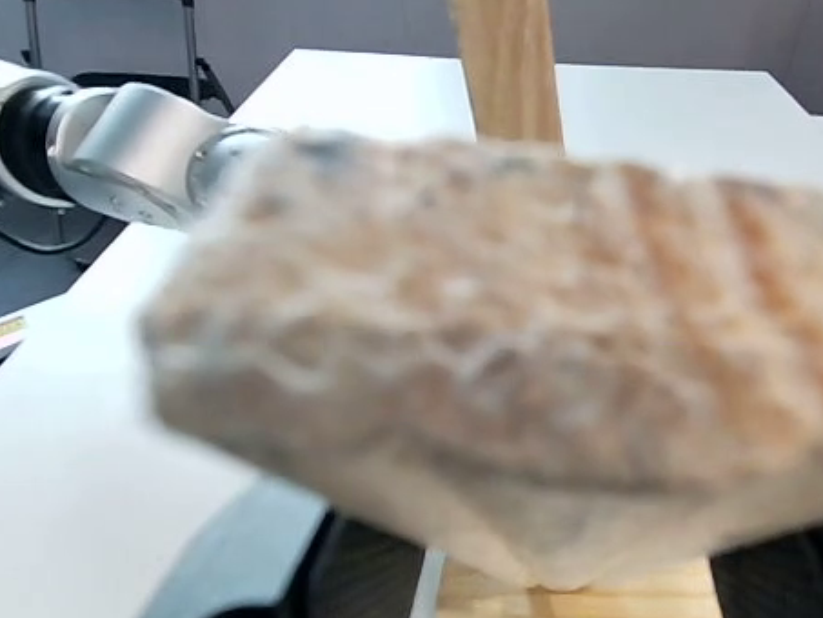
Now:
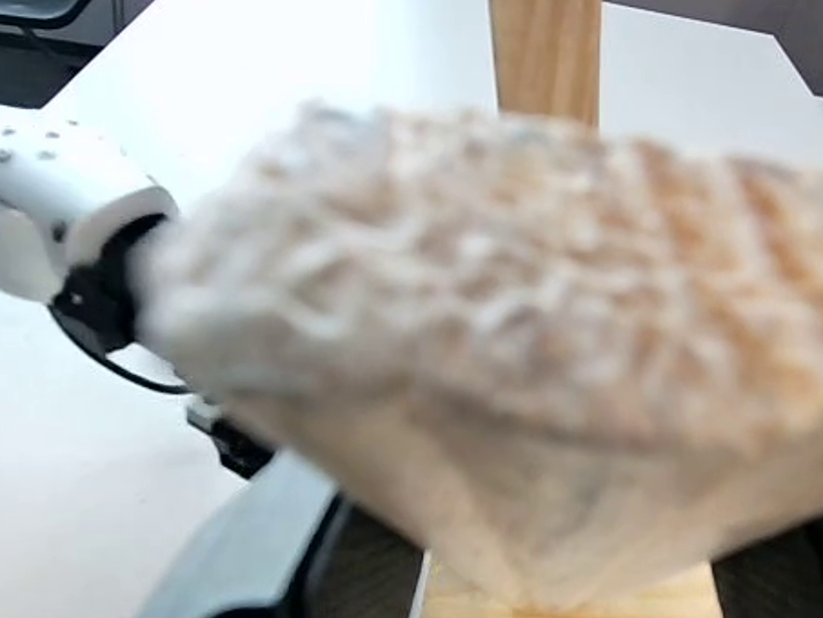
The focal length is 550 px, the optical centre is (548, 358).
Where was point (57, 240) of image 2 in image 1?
hidden
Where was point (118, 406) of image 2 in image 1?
hidden
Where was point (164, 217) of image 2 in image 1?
hidden
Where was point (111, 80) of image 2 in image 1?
hidden
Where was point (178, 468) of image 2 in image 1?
hidden
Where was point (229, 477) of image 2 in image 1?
hidden
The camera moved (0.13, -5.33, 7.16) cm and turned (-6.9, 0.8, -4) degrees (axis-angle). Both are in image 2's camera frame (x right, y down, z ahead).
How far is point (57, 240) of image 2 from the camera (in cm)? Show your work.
Same point in image 1: hidden, so can't triangulate
Estimated depth ≈ 18.9 cm
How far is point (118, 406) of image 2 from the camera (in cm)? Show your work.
Same point in image 1: hidden, so can't triangulate
Estimated depth ≈ 25.2 cm
